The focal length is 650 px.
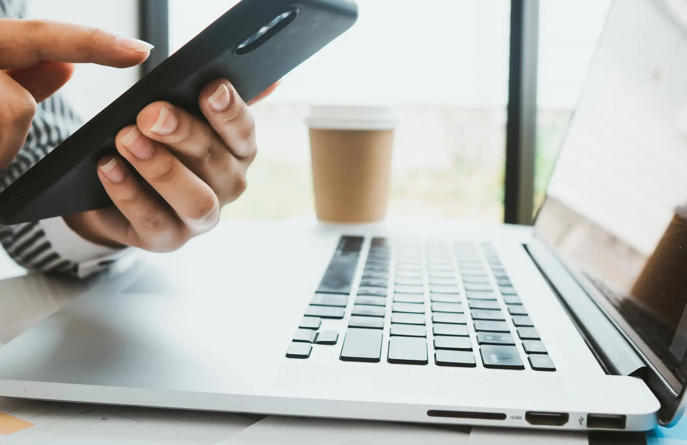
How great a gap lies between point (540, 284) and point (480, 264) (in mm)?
65

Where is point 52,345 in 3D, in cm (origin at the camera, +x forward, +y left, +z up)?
(33, 15, -6)

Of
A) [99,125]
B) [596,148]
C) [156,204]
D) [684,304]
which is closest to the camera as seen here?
[684,304]

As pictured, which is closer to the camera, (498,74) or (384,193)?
(384,193)

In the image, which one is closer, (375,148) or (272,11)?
(272,11)

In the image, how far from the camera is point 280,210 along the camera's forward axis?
2151 mm

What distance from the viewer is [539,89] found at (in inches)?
41.4

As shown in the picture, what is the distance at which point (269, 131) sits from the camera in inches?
61.5

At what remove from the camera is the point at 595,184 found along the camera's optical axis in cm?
52

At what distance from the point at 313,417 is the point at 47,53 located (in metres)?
0.26

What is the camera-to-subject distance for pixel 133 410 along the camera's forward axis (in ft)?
0.99

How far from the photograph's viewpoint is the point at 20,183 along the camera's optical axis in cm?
37

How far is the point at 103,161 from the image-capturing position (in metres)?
0.39

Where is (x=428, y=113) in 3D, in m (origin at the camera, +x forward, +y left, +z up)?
(1.75, -0.23, 0.29)

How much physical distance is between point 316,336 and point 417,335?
0.05 meters

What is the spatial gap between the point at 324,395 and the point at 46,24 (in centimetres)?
27

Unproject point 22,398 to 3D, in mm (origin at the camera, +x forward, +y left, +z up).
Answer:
(312, 156, -86)

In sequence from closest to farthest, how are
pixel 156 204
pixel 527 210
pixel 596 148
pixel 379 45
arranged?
pixel 156 204
pixel 596 148
pixel 527 210
pixel 379 45

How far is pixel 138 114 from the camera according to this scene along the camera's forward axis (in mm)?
359

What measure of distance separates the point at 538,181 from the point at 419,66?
2.25 feet

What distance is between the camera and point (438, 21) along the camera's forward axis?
1.61 metres

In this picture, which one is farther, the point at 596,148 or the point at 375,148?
the point at 375,148

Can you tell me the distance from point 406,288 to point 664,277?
0.53 feet
